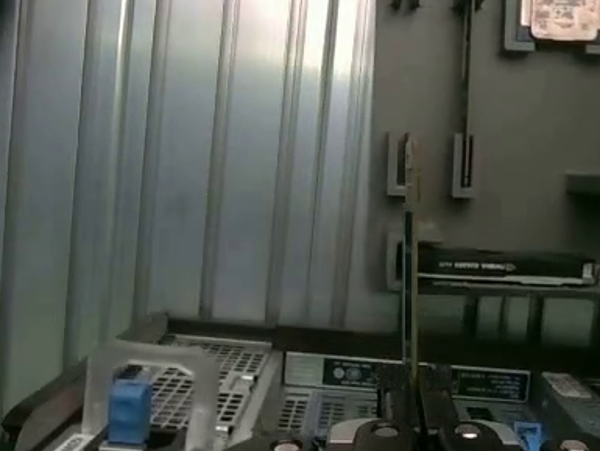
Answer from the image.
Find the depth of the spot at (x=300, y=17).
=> around 36.0 centimeters
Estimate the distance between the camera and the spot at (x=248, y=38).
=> around 36.3 centimeters
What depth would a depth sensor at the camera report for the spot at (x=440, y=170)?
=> around 35.0 centimeters
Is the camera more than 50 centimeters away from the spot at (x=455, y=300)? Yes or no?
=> no
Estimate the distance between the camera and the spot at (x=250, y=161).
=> around 36.8 centimeters
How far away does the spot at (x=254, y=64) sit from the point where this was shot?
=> around 36.4 centimeters
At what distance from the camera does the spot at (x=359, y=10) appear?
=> around 35.6 centimeters
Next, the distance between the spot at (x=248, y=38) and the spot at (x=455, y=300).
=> around 19.9 centimeters
